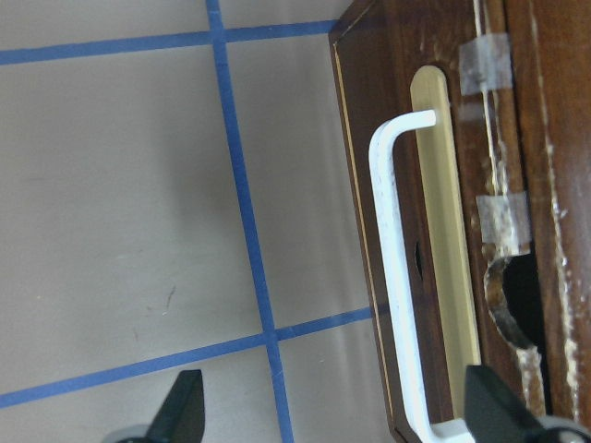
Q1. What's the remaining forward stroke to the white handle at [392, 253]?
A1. 4.4 cm

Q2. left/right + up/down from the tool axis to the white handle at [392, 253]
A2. 3.2 cm to the right, 3.9 cm up

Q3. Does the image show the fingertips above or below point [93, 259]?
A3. below

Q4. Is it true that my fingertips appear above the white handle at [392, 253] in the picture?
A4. no

